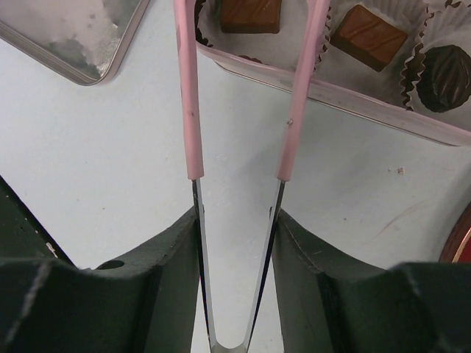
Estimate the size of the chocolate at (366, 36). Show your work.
True span: about 3.3 cm
Endpoints: (341, 22), (395, 54)
Span in the image = sqrt((395 - 341)^2 + (54 - 22)^2) = 63 px
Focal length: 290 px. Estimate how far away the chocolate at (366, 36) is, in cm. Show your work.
Distance = focal length * true span / span in the image = 290 * 3.3 / 63 = 15.2 cm
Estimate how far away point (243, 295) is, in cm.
21.7
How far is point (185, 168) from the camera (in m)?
0.207
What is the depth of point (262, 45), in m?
0.175
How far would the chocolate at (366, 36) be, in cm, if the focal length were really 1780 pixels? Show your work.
Distance = focal length * true span / span in the image = 1780 * 3.3 / 63 = 93.2 cm
